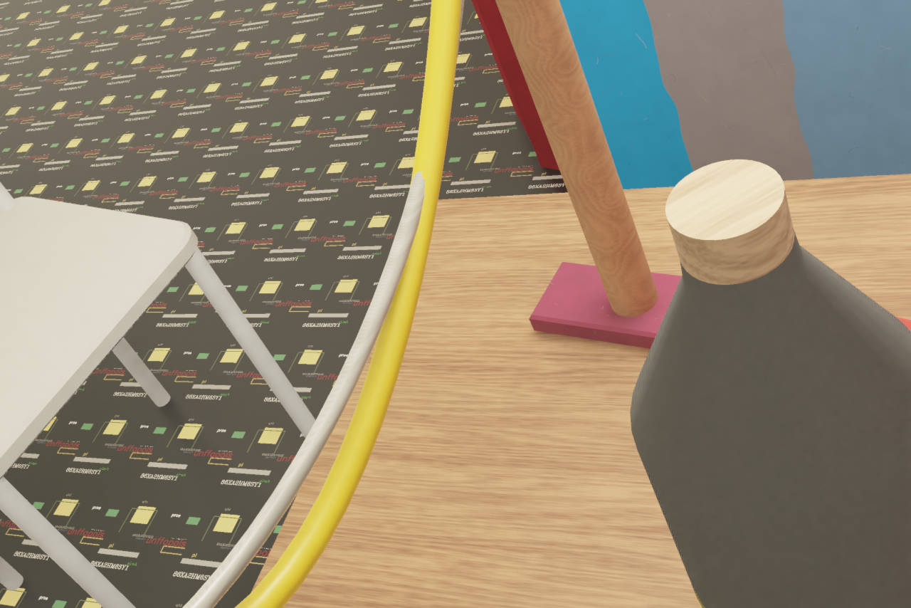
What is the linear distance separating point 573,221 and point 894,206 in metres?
0.207

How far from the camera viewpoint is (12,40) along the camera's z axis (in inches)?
135.66

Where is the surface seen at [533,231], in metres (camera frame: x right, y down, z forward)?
(0.054, -0.050, 0.810)

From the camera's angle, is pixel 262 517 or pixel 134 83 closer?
pixel 262 517

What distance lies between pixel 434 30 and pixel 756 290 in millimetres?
258

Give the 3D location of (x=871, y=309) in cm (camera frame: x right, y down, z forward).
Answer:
(11.5, 0.1, 32.6)

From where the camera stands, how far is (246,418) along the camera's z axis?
1935 mm

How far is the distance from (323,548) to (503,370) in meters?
0.264

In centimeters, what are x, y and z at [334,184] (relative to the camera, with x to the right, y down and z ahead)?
(-24.0, -23.6, 232.6)

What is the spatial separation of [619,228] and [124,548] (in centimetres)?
138.4

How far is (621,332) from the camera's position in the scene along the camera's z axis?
0.696m

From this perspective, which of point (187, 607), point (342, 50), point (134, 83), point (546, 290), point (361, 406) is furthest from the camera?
point (134, 83)

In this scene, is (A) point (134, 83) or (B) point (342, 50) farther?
(A) point (134, 83)

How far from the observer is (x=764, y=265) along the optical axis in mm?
295

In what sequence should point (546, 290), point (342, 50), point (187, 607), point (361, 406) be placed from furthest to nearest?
point (342, 50) → point (546, 290) → point (361, 406) → point (187, 607)

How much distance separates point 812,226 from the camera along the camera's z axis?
0.720 m

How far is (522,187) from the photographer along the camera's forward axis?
6.913ft

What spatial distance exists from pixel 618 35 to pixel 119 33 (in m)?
2.395

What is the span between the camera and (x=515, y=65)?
6.418ft

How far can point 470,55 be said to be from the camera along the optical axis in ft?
8.157

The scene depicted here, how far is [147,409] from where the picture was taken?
80.40 inches

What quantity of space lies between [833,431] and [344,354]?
5.499 feet

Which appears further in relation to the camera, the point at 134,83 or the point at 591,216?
the point at 134,83
